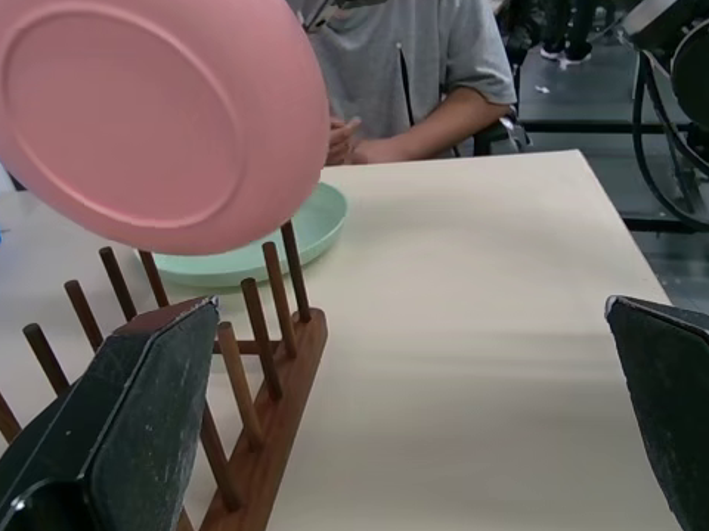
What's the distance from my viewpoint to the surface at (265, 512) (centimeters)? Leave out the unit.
27.3

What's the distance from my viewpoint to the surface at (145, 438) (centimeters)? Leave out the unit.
7.1

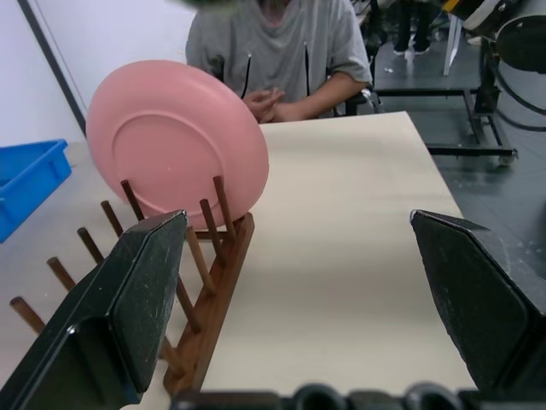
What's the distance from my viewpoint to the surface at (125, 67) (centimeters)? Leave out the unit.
29.4

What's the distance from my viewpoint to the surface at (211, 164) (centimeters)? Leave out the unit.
31.9

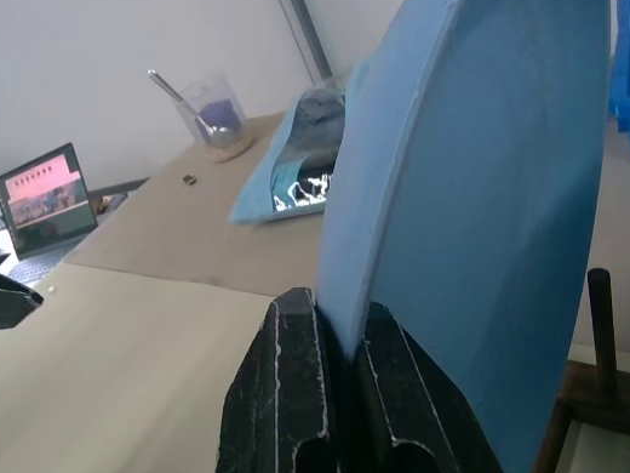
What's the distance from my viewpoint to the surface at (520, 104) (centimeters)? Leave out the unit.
15.4

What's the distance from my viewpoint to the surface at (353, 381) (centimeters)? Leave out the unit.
6.9

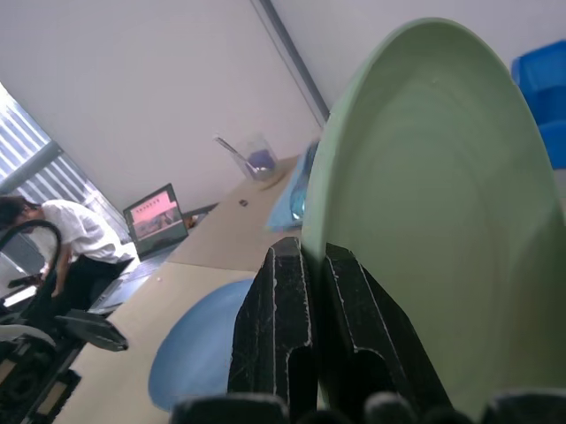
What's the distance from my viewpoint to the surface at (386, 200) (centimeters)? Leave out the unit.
12.8

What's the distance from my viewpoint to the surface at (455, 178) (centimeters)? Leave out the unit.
15.5

